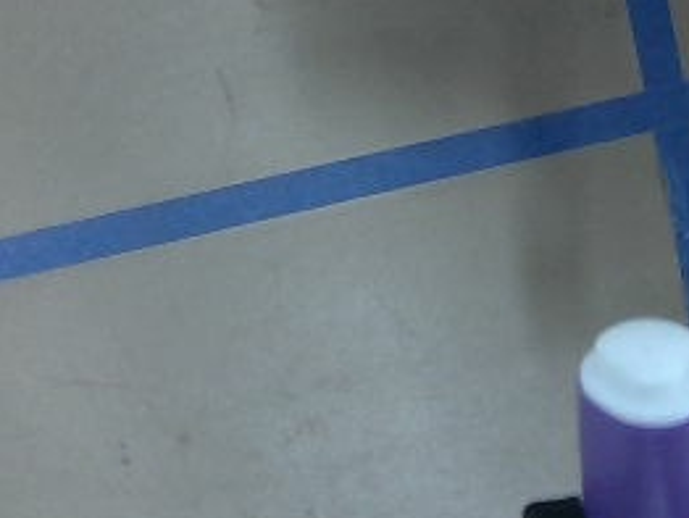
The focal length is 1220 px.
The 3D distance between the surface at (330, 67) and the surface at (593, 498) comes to 15.7 cm.
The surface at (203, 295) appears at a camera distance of 30.5 cm.
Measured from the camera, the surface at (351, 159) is 29.3 cm away.
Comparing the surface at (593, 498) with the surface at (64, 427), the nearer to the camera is the surface at (593, 498).
